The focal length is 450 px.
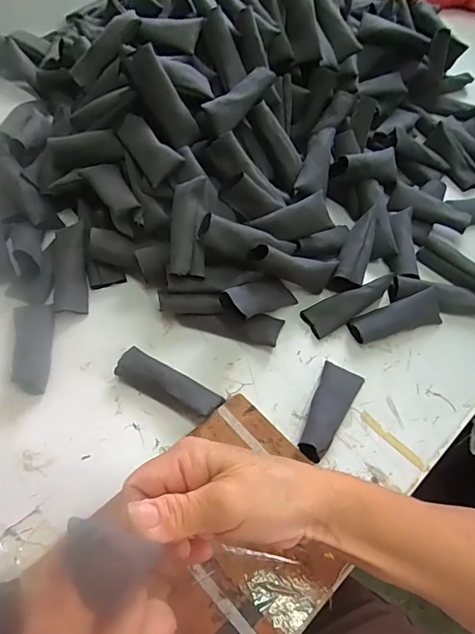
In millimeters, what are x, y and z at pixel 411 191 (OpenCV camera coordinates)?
(231, -164, 606)

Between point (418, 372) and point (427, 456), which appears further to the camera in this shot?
point (418, 372)

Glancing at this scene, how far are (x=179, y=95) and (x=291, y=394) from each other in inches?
14.13

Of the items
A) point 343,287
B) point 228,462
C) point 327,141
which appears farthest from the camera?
point 327,141

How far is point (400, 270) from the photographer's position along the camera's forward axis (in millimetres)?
545

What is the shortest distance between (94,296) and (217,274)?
143 millimetres

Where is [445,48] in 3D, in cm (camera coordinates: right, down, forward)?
(31.7, -40.7, 71.2)

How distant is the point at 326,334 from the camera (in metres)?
0.490

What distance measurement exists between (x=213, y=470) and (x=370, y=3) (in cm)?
80.2

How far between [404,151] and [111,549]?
1.959 ft

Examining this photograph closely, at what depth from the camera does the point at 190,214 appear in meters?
0.477

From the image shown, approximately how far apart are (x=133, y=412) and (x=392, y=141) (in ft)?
1.596

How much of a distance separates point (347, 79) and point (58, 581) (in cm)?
70.1

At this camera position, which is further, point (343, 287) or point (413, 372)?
point (343, 287)

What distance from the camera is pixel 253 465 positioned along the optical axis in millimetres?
239

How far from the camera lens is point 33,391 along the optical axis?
0.446 meters

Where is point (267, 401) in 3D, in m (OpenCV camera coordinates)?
(0.031, 0.087, 0.455)

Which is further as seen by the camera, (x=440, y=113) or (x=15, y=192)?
(x=440, y=113)

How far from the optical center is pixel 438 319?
1.689ft

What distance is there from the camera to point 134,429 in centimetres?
43.3

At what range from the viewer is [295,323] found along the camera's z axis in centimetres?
50.9

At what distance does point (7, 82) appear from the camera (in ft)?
2.402

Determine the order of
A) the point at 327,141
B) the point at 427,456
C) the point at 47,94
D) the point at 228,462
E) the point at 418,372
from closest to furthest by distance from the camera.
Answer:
the point at 228,462 < the point at 427,456 < the point at 418,372 < the point at 327,141 < the point at 47,94
